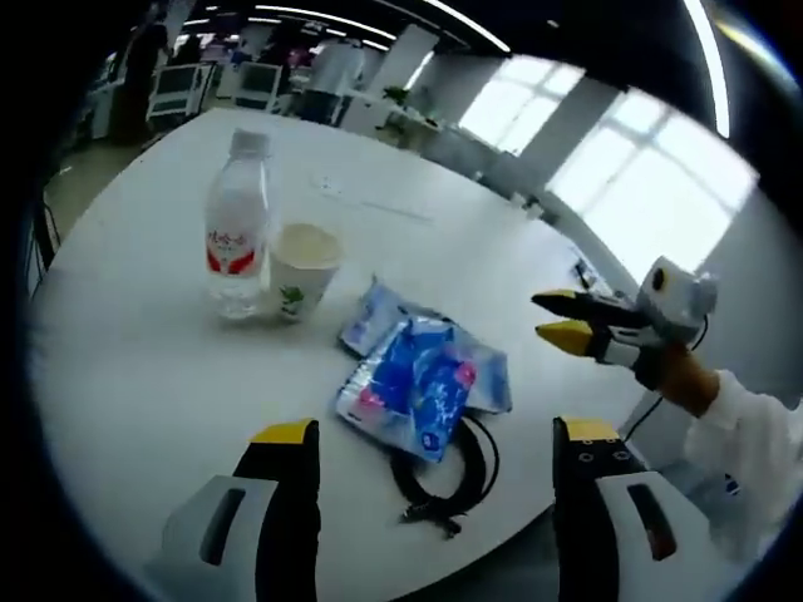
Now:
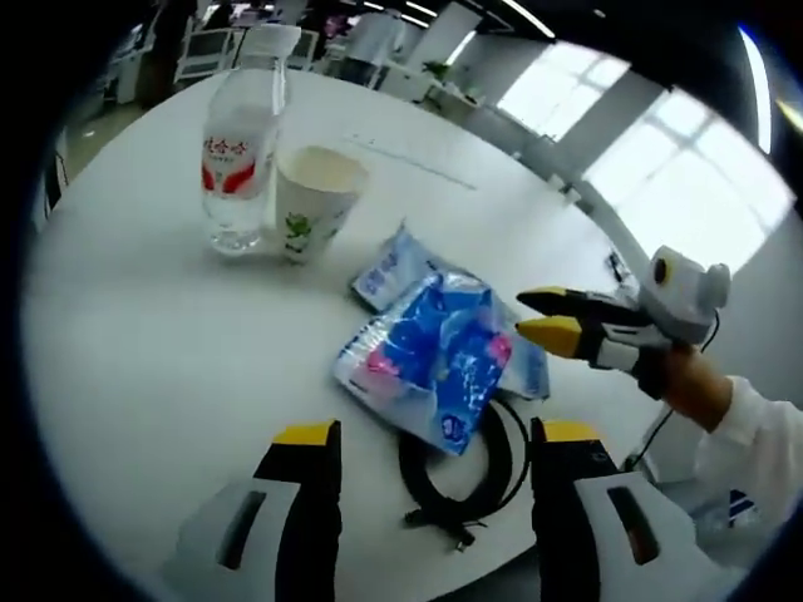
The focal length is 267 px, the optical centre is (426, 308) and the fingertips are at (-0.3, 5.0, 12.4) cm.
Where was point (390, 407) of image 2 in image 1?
[380, 431]
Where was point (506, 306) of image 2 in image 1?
[471, 336]
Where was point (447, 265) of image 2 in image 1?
[415, 308]
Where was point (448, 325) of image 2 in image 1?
[419, 363]
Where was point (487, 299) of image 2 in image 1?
[450, 335]
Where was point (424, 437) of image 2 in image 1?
[409, 450]
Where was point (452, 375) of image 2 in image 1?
[426, 402]
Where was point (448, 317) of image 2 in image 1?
[419, 356]
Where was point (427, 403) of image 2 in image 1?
[407, 425]
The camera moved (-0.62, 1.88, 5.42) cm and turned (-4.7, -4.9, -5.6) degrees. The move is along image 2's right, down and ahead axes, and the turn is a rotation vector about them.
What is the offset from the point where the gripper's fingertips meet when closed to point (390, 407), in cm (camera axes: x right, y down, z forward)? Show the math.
In image 1: (380, 431)
Lens distortion: small
With the camera's turn undone = (380, 431) rotated by (4.7, 4.9, 5.6) degrees = (394, 400)
Shift in y = 400 - 407 = -7 px, too small to triangulate
Depth ≈ 15.0 cm
Right of the camera ≈ -2.2 cm
Down from the camera ≈ 5.9 cm
From the fingertips = (right, down, depth) - fingertips = (-2.2, 5.9, 15.0) - (-0.3, 5.0, 12.4) = (-1.9, 0.9, 2.6) cm
If I closed now, would that point be between the fingertips? no
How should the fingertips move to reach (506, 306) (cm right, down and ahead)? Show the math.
In image 1: (471, 336)
Lens distortion: too large to triangulate
Depth ≈ 30.7 cm
Right of the camera ≈ 9.4 cm
Down from the camera ≈ -0.2 cm
From the fingertips = (right, down, depth) - fingertips = (9.4, -0.2, 30.7) - (-0.3, 5.0, 12.4) = (9.7, -5.2, 18.3) cm
If I closed now, would that point be between the fingertips? no
